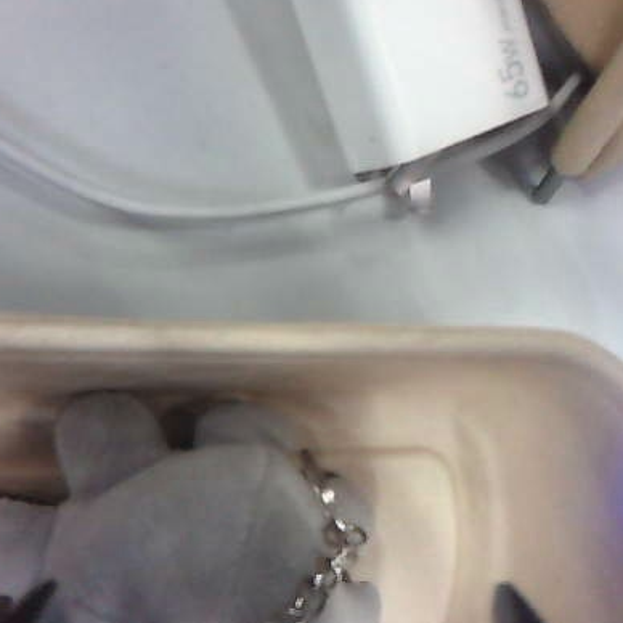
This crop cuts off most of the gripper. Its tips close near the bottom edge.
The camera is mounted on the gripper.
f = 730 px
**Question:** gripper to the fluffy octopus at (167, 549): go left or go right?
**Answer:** left

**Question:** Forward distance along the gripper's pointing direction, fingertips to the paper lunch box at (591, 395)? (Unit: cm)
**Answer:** 6.3 cm

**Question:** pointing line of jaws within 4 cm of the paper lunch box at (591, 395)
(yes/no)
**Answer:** no

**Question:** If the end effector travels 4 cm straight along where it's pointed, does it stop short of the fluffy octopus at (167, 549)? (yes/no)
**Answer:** no

